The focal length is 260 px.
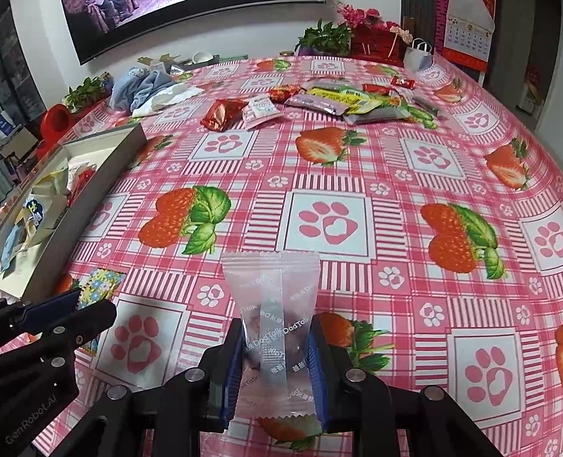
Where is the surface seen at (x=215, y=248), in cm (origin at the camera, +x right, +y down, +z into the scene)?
(-5.2, 1.6, 20.2)

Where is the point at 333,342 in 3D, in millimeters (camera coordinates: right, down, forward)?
(32, 69, 147)

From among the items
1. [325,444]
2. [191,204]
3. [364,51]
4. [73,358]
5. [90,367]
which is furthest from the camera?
[364,51]

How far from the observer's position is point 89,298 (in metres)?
0.178

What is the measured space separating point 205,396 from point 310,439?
8.7cm

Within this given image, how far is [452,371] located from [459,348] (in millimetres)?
17

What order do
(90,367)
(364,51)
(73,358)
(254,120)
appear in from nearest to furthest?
(73,358) → (90,367) → (254,120) → (364,51)

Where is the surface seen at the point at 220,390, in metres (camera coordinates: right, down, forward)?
(-0.019, 0.049, 0.067)

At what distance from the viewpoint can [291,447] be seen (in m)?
0.107

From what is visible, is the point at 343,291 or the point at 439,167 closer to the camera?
the point at 343,291

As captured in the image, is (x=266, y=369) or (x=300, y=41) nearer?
(x=266, y=369)

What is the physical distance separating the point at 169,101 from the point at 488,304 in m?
0.570

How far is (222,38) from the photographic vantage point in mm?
1350

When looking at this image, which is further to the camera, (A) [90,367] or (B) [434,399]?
(A) [90,367]

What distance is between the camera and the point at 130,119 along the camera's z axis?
1.416 ft

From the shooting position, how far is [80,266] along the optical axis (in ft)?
0.666

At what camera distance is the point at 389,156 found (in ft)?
0.877

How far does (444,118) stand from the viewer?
340 mm

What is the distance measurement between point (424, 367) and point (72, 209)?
345mm

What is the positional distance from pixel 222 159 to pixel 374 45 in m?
1.471

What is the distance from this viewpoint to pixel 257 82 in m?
0.460

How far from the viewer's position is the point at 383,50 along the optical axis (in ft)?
3.881

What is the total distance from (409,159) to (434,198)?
0.209 feet
